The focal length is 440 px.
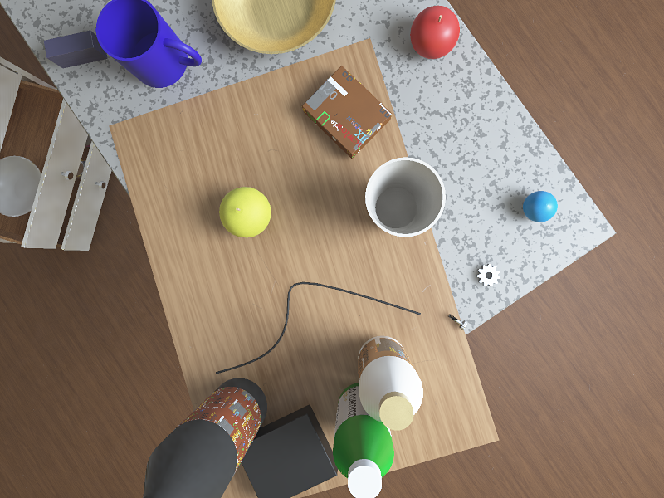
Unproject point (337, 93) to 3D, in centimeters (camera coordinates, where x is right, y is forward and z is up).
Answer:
(0.7, 56.0, 20.0)

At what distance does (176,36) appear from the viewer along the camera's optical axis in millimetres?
568

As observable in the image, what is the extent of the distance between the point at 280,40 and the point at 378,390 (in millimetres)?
464

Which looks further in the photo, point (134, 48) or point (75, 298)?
point (75, 298)

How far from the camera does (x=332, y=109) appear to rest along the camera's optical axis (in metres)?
0.560

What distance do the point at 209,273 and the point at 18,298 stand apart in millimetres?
1395

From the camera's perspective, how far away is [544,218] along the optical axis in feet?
1.774

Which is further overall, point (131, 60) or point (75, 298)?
point (75, 298)

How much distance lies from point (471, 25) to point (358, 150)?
122.5 centimetres

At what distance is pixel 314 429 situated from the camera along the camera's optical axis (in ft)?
1.790

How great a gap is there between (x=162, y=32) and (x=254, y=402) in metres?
0.461

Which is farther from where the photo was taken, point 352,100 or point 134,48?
point 134,48

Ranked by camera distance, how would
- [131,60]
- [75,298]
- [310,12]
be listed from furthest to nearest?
[75,298] > [310,12] > [131,60]

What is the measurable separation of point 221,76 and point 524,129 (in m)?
0.413

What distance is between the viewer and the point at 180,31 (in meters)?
0.601

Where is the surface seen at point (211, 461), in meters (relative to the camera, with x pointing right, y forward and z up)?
(-0.108, 0.389, -0.189)

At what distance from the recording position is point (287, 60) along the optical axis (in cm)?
59.2

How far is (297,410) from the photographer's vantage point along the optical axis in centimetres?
58.0

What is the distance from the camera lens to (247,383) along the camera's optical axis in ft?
1.873

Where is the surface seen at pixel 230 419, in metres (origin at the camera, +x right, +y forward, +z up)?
(-0.107, 0.460, -0.180)

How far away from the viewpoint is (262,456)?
54.8 centimetres

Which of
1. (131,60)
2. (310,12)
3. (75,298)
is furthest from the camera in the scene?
(75,298)

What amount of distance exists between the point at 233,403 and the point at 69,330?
1.366 meters
